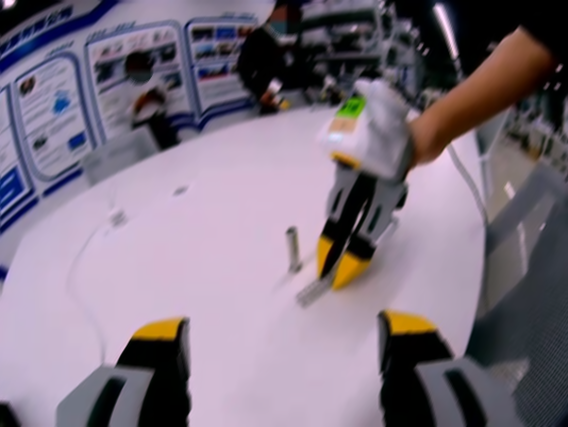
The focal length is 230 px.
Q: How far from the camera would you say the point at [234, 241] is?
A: about 0.331 m
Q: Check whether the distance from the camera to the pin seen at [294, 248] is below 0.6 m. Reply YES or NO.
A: YES
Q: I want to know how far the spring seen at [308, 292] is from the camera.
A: about 0.234 m
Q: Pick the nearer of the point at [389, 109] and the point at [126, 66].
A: the point at [389, 109]
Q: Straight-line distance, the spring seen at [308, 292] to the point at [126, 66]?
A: about 2.094 m
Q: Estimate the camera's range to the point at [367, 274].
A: about 0.251 m
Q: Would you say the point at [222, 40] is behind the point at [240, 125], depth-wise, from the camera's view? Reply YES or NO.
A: YES
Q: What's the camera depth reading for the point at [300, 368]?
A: about 0.168 m
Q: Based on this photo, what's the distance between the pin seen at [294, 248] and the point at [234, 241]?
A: about 0.118 m
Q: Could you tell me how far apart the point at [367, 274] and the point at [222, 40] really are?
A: about 2.665 m
